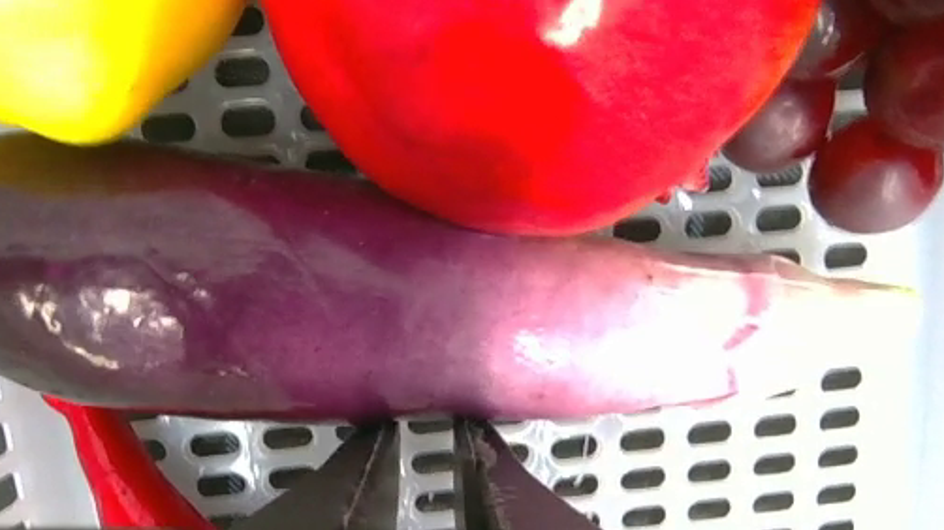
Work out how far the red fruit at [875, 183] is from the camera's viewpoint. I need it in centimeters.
11.9
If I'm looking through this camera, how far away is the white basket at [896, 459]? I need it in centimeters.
17.2
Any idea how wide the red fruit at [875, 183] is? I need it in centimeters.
1.9
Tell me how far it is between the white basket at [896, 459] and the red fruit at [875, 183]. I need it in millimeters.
85
